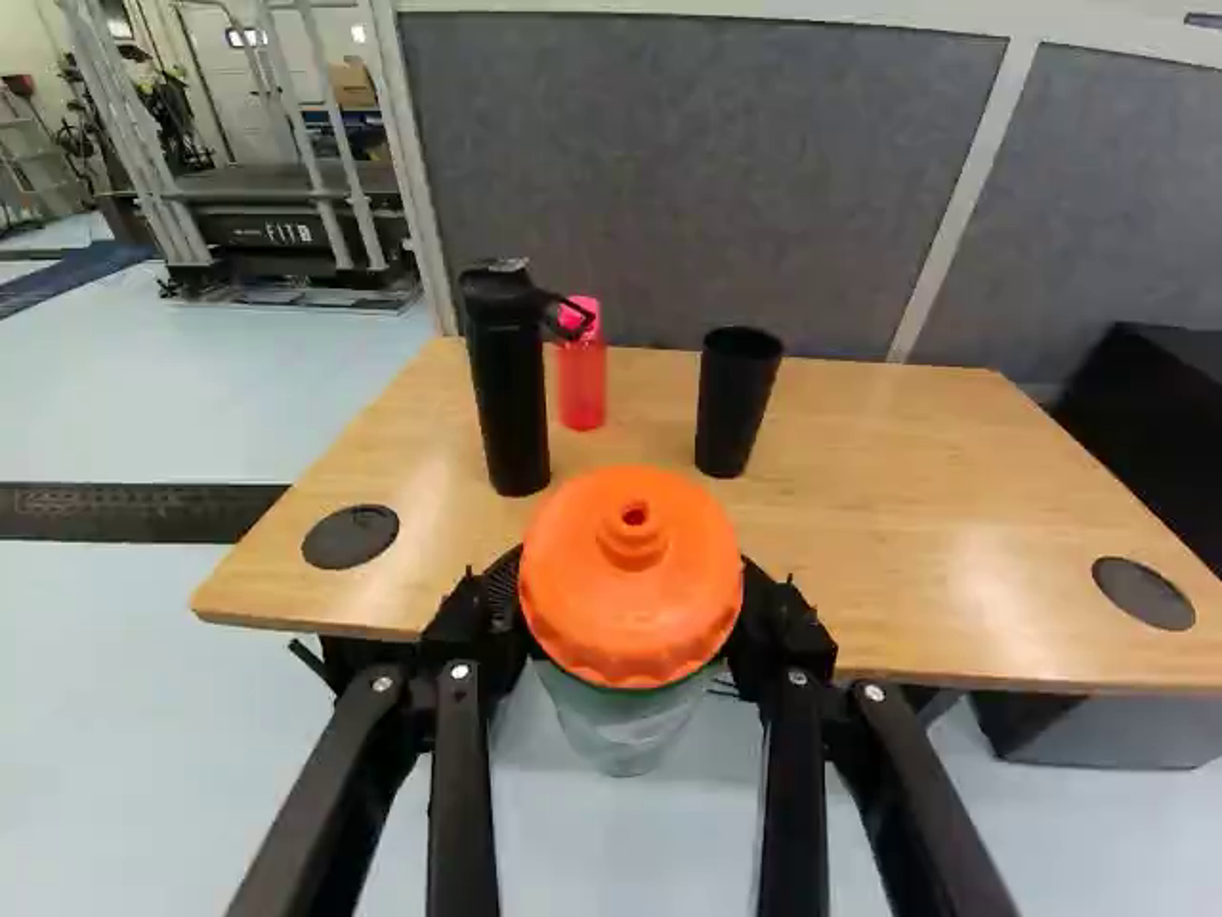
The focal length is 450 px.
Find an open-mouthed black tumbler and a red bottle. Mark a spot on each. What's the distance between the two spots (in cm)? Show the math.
Open-mouthed black tumbler: at (736, 404), depth ≈ 50.2 cm
Red bottle: at (581, 381), depth ≈ 61.1 cm
Gap in the image plane ≈ 18.8 cm
Depth gap = 61.1 - 50.2 = 10.9 cm
Total distance = √(gap in the image plane² + depth gap²) = √(18.8² + 10.9²) = 21.7 cm
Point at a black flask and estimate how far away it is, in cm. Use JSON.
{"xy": [508, 392], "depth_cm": 45.4}
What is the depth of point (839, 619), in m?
0.429
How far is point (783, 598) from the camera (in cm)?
14.8
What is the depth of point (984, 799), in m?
0.863
